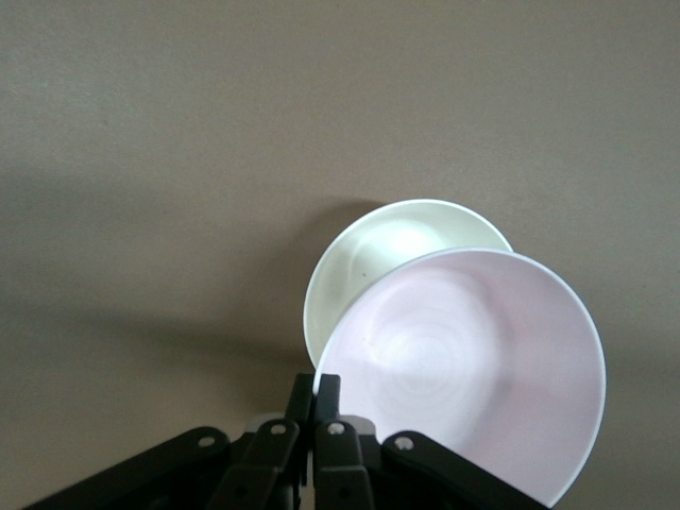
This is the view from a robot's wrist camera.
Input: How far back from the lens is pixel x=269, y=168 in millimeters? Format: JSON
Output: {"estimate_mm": 227}
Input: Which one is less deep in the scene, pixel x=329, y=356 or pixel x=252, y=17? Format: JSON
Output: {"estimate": "pixel x=329, y=356"}
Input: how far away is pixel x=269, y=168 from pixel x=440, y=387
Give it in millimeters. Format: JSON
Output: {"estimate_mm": 143}
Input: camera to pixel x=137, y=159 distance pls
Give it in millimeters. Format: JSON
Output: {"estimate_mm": 215}
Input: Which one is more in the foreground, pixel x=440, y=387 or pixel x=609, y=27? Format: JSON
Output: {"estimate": "pixel x=440, y=387"}
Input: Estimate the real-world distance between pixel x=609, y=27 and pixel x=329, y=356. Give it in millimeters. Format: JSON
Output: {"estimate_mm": 256}
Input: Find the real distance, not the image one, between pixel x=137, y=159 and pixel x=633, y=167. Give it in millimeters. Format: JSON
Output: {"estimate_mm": 299}
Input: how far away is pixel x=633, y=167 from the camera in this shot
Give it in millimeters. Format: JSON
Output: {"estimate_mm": 262}
